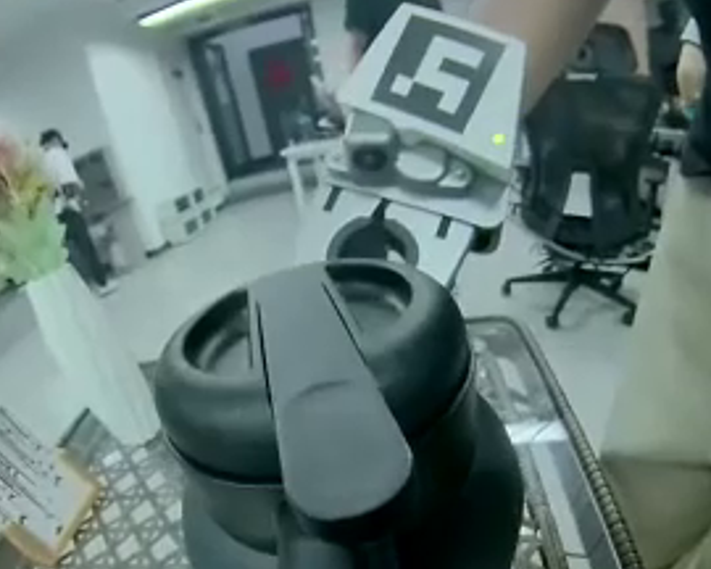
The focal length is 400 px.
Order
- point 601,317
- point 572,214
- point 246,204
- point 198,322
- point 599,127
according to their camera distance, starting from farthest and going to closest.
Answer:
point 246,204 > point 601,317 > point 572,214 > point 599,127 > point 198,322

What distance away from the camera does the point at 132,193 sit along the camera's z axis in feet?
12.740

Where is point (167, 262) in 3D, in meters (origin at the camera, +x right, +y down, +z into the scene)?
(-1.846, -0.296, 3.885)

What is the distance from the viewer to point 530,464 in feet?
0.979

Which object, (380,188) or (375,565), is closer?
(375,565)

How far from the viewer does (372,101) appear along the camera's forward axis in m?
0.204

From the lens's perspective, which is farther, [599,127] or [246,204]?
[246,204]

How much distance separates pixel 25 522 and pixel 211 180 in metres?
5.346

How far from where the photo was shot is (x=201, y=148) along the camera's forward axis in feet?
16.560

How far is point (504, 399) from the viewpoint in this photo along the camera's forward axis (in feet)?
1.263

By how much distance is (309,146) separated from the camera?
292.0 cm

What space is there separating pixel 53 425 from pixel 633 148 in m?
2.797

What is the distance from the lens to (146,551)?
277 mm

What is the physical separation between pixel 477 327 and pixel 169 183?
465.2 centimetres

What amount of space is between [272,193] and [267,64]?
1567mm

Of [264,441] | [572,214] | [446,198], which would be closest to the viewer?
[264,441]

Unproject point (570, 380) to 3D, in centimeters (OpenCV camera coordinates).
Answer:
(78.4, 30.8, 132.4)

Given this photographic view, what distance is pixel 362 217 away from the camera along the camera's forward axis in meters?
0.226

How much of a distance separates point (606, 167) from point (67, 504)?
1.632m

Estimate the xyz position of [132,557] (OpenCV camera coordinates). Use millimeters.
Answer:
(-208, 230, 272)

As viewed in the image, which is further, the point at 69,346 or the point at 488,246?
the point at 69,346

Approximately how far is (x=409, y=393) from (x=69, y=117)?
4.717 metres

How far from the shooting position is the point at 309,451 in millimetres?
85
